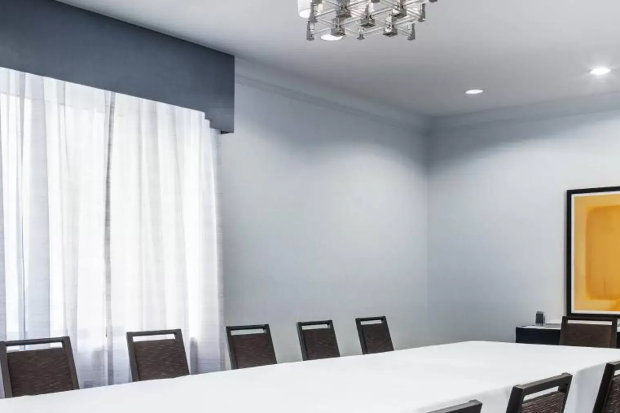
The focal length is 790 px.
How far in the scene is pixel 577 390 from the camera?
4.14m

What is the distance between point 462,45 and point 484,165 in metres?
2.64

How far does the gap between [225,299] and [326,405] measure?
10.8 ft

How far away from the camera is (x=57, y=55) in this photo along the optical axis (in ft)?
15.4

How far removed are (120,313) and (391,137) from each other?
13.3ft

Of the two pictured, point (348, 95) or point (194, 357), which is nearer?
point (194, 357)

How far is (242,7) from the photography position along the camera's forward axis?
4.94 metres

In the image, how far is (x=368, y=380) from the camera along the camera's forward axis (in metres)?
3.52

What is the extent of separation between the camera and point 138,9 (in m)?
4.93

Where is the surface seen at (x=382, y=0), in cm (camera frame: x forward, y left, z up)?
(389, -33, 97)

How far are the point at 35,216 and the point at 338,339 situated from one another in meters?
3.51

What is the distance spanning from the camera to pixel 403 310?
26.8 feet

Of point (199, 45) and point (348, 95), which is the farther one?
point (348, 95)

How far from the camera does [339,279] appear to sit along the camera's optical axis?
730cm

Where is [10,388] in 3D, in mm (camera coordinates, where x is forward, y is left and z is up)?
(3260, 1289, -781)

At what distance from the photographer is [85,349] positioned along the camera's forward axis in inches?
185

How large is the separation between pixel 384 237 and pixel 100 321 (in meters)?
3.76

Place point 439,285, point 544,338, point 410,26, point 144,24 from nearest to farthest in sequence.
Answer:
1. point 410,26
2. point 144,24
3. point 544,338
4. point 439,285

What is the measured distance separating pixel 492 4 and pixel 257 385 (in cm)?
290

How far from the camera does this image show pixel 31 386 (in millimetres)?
3377

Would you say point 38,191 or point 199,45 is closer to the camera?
point 38,191

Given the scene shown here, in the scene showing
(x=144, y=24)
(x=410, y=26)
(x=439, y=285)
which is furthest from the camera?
(x=439, y=285)

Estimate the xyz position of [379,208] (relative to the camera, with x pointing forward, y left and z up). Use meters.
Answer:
(7.91, -0.68, -0.03)
